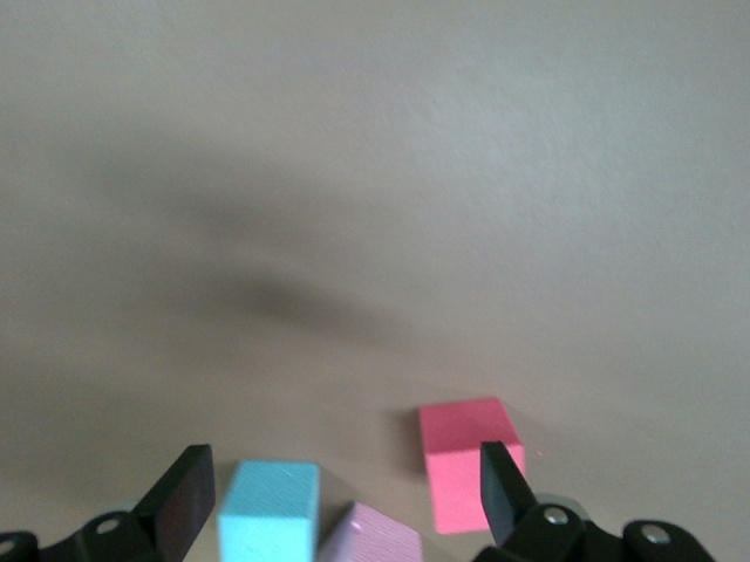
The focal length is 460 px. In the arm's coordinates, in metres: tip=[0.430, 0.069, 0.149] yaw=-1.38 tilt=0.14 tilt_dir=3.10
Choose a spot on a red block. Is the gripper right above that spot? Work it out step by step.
Red block: at (454, 426)
Where the gripper would land: (367, 312)
Error right in the image ≈ 0.058 m
Error up in the image ≈ -0.072 m
Image right, in the arm's axes = (cos(yaw), sin(yaw)) = (cos(-1.38), sin(-1.38)) = (0.190, -0.982)
Image up, in the arm's axes = (-sin(yaw), cos(yaw)) = (0.982, 0.190)
Move = error right × image right + error up × image up = 0.058 × (0.190, -0.982) + (-0.072) × (0.982, 0.190) = (-0.060, -0.071) m
New position = tip + move = (0.430, 0.069) + (-0.060, -0.071) = (0.370, -0.002) m
Distance to move = √((-0.060)² + (-0.071)²) = 0.093 m
Lined up (within 0.02 m)? 0.093 ≥ 0.02, so no
